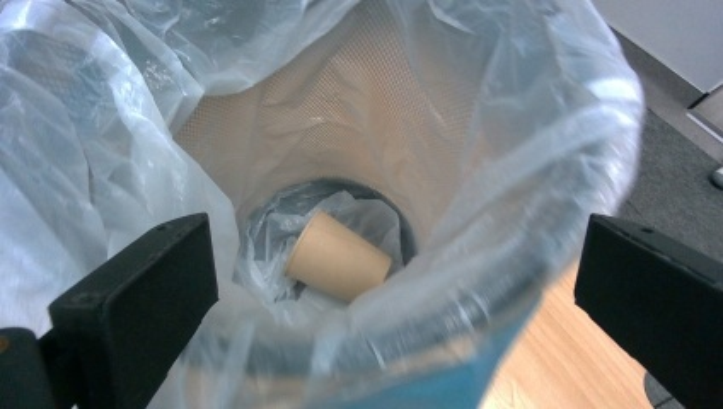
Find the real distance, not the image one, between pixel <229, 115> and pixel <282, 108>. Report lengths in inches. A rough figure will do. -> approx. 2 in
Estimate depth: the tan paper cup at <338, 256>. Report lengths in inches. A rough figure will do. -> approx. 14 in
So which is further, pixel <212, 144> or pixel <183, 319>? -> pixel <212, 144>
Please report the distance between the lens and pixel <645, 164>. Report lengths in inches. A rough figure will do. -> approx. 48 in
